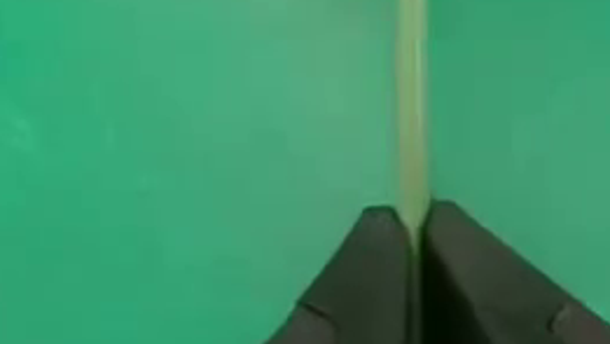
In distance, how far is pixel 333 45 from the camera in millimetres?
143

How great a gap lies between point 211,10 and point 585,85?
7.2cm

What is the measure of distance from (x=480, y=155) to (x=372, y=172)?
1.9cm

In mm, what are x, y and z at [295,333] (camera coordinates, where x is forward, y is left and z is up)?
(70, 1, -14)

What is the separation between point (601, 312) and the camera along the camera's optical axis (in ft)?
0.407

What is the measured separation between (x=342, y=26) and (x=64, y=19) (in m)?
0.058

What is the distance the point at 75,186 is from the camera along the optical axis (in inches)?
5.80

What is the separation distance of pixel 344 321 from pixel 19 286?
93 mm

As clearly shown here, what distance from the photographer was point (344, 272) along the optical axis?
8.4 centimetres

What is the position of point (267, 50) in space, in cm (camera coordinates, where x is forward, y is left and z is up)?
(14.5, 0.7, 2.4)

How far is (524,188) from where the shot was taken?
0.130 m

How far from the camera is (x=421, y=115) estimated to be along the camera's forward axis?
13.2 cm

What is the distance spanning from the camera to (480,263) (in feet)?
0.282

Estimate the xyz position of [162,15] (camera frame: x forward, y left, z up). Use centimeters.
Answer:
(15.1, 2.9, 3.2)

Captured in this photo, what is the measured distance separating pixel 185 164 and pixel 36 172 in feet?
0.100

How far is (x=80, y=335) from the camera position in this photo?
141mm

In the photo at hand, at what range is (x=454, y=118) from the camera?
13.5 centimetres

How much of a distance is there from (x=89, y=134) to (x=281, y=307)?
5.1 centimetres
